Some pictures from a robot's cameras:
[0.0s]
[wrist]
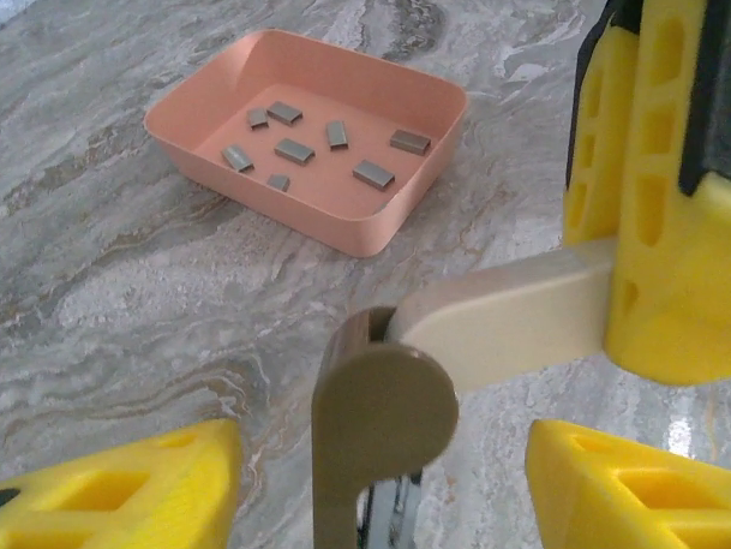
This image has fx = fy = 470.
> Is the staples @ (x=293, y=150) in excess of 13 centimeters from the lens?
yes
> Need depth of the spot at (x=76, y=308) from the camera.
27.8 centimeters
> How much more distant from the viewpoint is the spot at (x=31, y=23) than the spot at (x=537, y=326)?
38.9 centimeters
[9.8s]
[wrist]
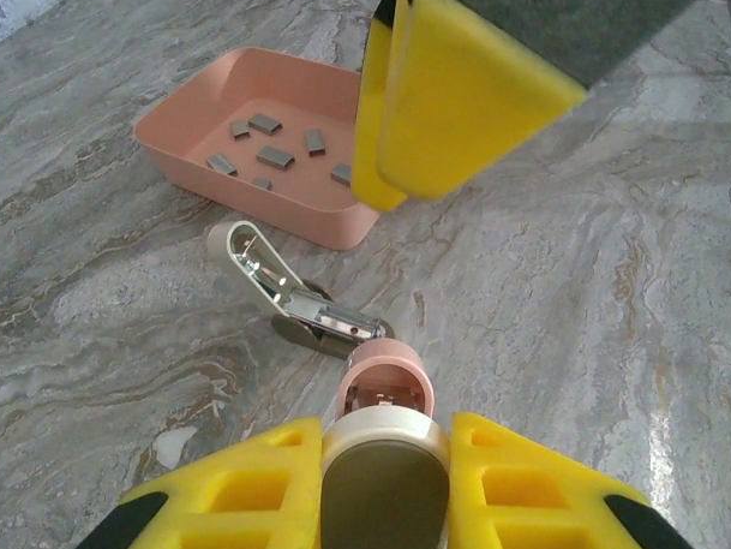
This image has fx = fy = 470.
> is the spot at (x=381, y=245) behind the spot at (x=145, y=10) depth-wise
no
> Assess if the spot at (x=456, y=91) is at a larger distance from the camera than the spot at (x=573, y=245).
no
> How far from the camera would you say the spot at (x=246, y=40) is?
47.3 centimeters
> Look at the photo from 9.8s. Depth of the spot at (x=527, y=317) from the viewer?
26.6 centimeters
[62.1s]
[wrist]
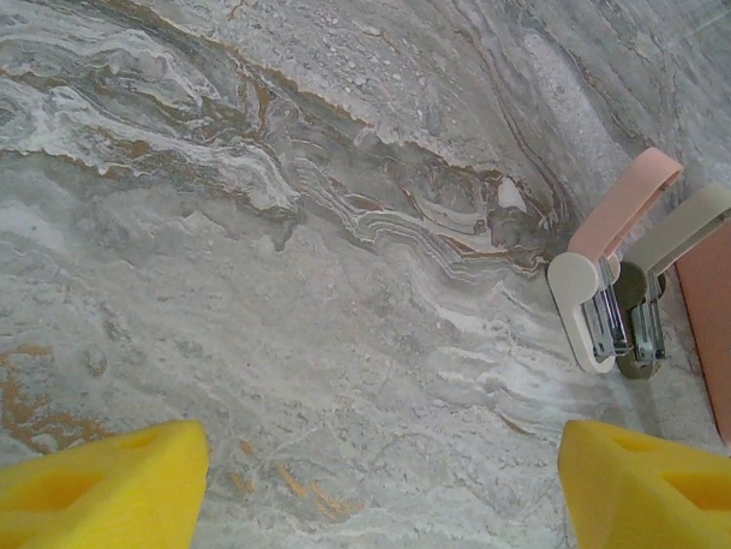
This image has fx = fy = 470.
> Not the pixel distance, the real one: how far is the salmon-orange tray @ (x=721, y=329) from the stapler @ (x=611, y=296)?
14.1 centimeters
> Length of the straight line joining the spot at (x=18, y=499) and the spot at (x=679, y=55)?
58.3 centimeters
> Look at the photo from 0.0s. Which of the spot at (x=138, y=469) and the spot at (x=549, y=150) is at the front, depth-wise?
the spot at (x=138, y=469)
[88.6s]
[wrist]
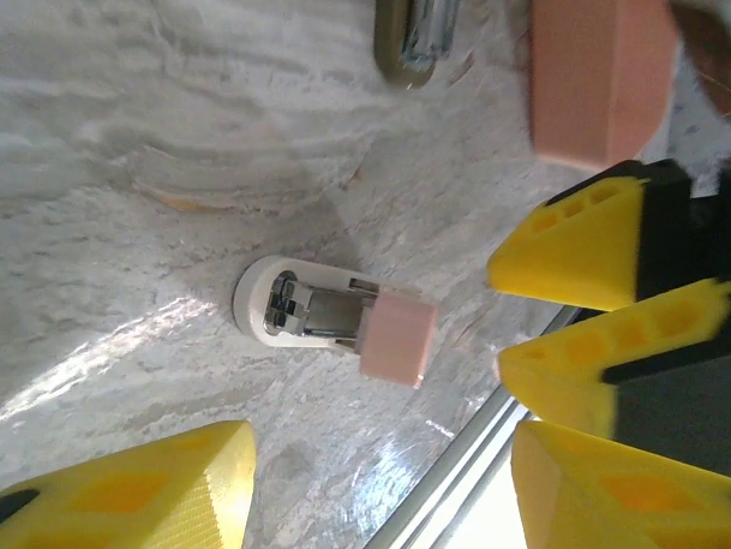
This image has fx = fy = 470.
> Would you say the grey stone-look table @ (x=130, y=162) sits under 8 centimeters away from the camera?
no
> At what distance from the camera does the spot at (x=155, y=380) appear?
12.5 centimeters
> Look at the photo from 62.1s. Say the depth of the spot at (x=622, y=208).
20.5 centimeters
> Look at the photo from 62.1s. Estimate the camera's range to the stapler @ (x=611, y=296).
23.1 centimeters
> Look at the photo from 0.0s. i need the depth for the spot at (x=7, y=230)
31.7 centimeters
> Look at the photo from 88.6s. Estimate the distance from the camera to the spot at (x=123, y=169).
10.8 centimeters
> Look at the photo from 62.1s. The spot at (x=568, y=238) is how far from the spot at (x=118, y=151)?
22.4 centimeters
